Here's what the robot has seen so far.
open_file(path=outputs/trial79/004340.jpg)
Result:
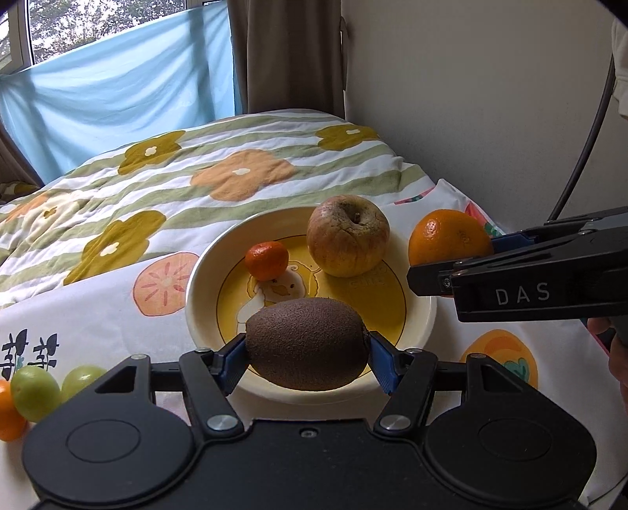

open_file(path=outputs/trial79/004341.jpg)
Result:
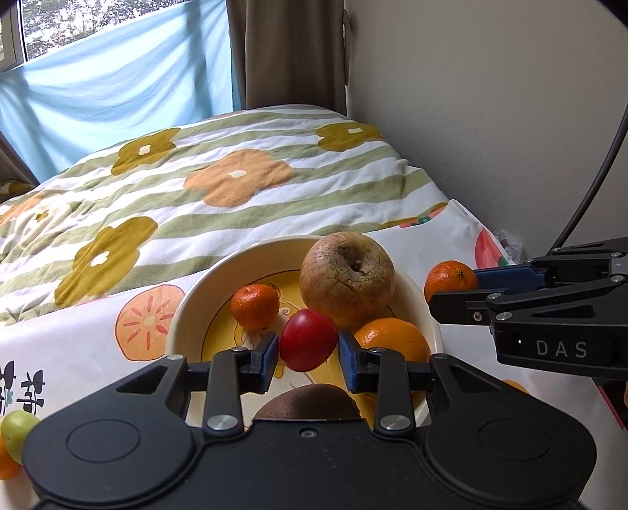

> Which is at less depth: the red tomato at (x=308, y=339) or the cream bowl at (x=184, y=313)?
The red tomato.
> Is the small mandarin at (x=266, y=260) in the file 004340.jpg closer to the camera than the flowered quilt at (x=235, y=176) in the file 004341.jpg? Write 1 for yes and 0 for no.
1
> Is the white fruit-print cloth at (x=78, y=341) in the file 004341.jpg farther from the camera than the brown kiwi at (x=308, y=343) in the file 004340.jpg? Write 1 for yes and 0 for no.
1
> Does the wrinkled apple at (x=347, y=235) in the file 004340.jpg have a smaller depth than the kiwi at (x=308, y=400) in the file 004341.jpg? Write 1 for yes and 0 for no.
0
